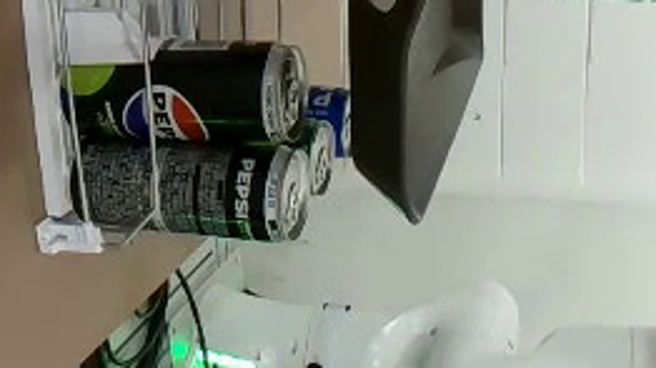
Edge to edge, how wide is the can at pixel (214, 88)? Maybe 5.4 cm.
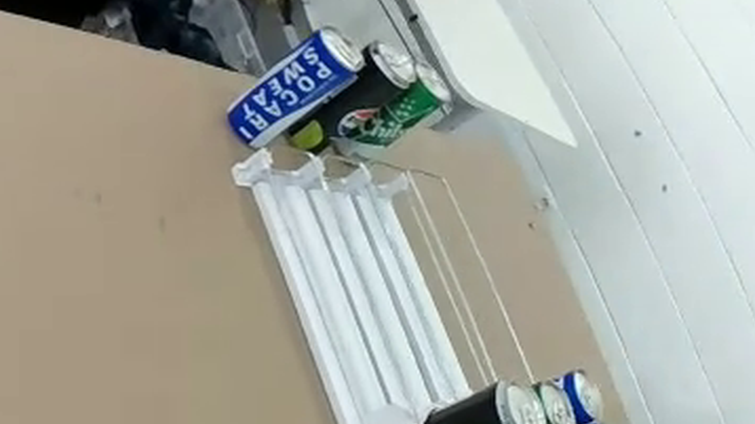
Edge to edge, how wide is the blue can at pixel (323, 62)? Maybe 5.1 cm.
